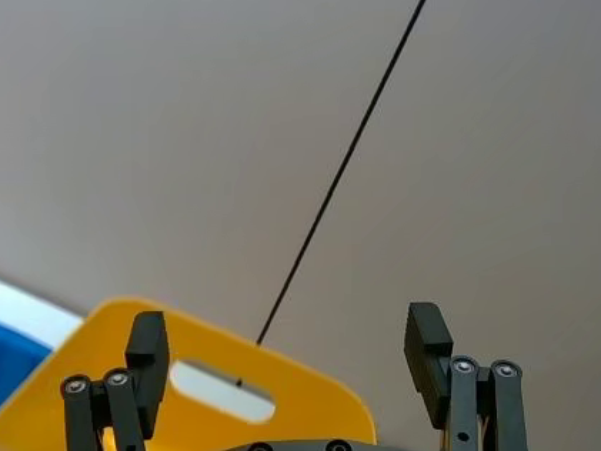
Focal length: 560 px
Prompt: Estimate the real-world distance between point 216,213 and point 82,446.
A: 36.7 cm
B: 11.6 cm
C: 65.4 cm
D: 20.6 cm
Response: A

Prompt: Point 590,214 — depth?
A: 78.8 cm
B: 45.2 cm
C: 25.9 cm
Response: B

Prompt: If I'm looking through this camera, how far away is point 334,333?
A: 26.2 cm
B: 51.5 cm
C: 101.1 cm
D: 13.3 cm
Response: B

Prompt: Can you tell if point 82,446 is more than 7 cm away from the camera?
A: Yes
B: No
Response: A

Prompt: Which of point 377,287 and point 554,29 is the camera farther from?
A: point 377,287
B: point 554,29
Response: A

Prompt: Judging from the image, how far is point 192,246 from point 590,214?
A: 68.0 cm
B: 33.0 cm
C: 47.4 cm
Response: B

Prompt: Estimate the true distance between point 377,287 and point 334,333.
A: 10.4 cm
B: 6.1 cm
Response: B

Prompt: How far is point 216,213 from where the picture was taken?
A: 79.5 cm
B: 30.1 cm
C: 18.5 cm
D: 48.9 cm
Response: D

